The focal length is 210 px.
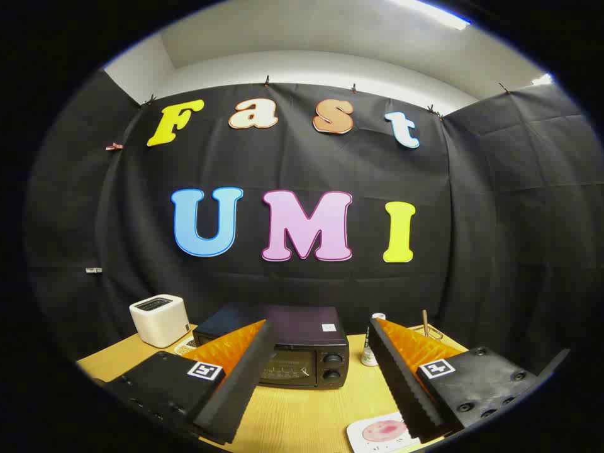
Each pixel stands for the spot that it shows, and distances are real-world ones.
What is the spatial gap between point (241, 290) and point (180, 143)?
31.22 inches

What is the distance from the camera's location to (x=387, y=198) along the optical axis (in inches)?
33.44

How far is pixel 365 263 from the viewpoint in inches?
31.90

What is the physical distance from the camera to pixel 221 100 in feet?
2.600

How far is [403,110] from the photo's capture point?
92.7cm

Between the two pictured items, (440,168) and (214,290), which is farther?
(440,168)

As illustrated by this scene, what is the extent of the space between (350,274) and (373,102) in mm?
1040

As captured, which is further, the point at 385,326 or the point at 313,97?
the point at 313,97

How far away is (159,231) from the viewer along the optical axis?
719mm

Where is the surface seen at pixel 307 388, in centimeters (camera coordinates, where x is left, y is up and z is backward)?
(0.1, -40.7, -31.6)

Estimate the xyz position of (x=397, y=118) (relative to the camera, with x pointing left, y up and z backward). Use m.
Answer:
(-0.506, 0.700, -0.909)

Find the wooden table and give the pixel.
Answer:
[294, 415]

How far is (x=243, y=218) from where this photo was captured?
77.2 centimetres

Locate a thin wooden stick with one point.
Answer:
(425, 322)

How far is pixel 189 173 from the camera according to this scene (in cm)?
75.5

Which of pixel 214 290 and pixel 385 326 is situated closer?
pixel 385 326

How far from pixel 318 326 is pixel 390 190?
2.414 ft

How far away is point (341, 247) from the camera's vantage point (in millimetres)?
804

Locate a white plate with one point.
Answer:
(379, 433)

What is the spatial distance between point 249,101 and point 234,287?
96.5 centimetres
